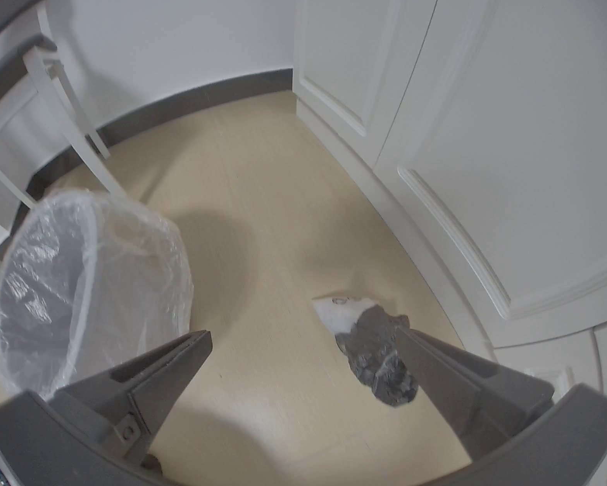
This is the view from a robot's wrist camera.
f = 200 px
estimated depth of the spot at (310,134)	22.3 in
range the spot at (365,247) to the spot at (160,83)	32.0 in
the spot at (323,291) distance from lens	14.4 in
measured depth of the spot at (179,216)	16.2 in
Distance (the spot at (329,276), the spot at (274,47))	31.2 in
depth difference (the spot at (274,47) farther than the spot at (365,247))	4.7 in
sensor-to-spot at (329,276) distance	14.9 in
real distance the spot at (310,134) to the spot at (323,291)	18.4 in
